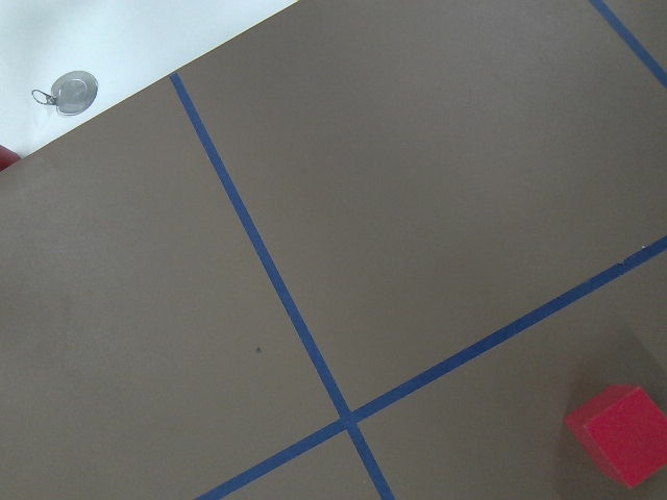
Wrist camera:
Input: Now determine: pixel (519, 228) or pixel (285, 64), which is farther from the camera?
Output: The farther one is pixel (285, 64).
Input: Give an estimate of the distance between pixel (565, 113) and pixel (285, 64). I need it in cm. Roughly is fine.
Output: It comes to 28 centimetres.
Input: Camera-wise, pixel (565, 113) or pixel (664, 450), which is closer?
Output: Pixel (664, 450), I think.
